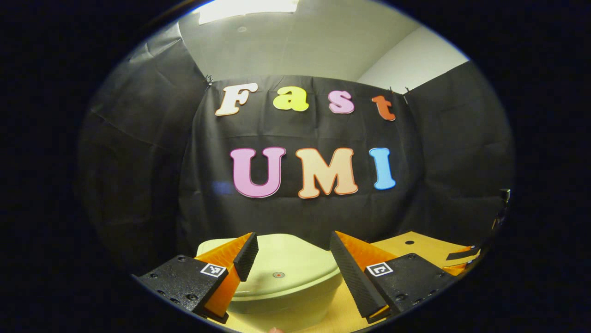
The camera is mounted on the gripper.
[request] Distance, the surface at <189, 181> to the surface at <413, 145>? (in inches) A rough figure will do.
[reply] About 57 inches.
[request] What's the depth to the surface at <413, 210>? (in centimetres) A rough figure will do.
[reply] About 69 centimetres.
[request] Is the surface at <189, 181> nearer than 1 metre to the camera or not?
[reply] Yes.
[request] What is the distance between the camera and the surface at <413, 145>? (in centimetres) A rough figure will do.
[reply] About 75 centimetres.
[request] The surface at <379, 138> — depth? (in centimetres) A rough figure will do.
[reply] About 80 centimetres.
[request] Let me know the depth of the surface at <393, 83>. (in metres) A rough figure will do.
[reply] About 1.00 metres.
